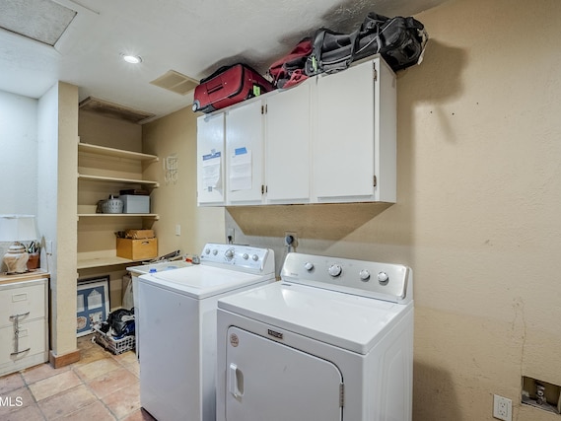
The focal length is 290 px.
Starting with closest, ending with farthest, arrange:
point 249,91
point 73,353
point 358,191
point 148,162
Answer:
point 358,191 < point 249,91 < point 73,353 < point 148,162

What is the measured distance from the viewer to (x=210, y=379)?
5.38 feet

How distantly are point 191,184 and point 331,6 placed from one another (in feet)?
6.80

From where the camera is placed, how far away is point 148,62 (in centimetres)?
216

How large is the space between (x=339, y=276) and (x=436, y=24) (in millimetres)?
1491

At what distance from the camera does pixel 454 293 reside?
5.09ft

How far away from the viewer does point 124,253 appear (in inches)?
131

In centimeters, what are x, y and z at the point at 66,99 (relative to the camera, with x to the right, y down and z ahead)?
(-191, -99, 250)

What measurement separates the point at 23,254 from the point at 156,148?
5.65 ft

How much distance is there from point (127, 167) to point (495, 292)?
12.3 feet

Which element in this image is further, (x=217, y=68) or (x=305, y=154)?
(x=217, y=68)

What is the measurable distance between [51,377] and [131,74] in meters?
2.61

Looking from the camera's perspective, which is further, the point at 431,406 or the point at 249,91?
the point at 249,91

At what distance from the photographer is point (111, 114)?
10.9ft

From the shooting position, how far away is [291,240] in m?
2.12

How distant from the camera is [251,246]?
2.28 metres

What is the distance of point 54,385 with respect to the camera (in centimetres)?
222

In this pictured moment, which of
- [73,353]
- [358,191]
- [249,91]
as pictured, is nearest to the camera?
[358,191]

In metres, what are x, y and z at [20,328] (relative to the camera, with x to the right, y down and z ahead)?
(-2.24, 1.02, 2.39)

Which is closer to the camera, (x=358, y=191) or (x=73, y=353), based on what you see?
(x=358, y=191)

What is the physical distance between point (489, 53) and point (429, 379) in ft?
5.61

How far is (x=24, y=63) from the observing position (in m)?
2.14

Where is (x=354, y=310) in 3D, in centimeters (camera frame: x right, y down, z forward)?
(35, 47, 139)
